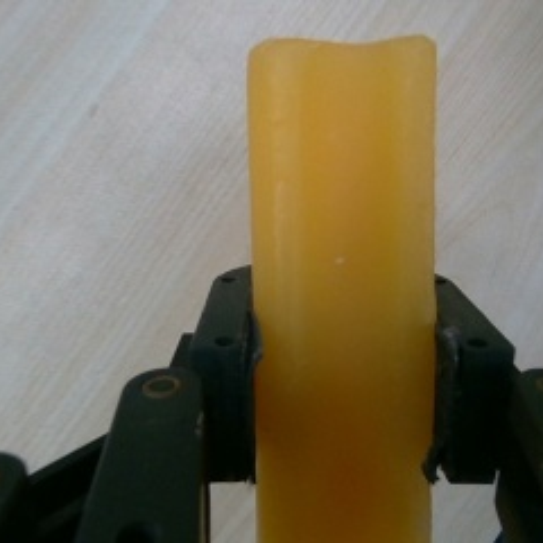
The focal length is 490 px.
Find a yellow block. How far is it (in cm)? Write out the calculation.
Position in the image: (340, 96)
Opposite edges: (254, 289), (433, 289)
Apparent size = 433 - 254 = 179 px
Real size: about 3.1 cm
Distance from the camera = focal length * real size / apparent size = 490 * 3.1 / 179 = 8.5 cm
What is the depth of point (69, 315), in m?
0.15
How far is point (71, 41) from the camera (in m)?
0.15
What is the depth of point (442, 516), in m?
0.17
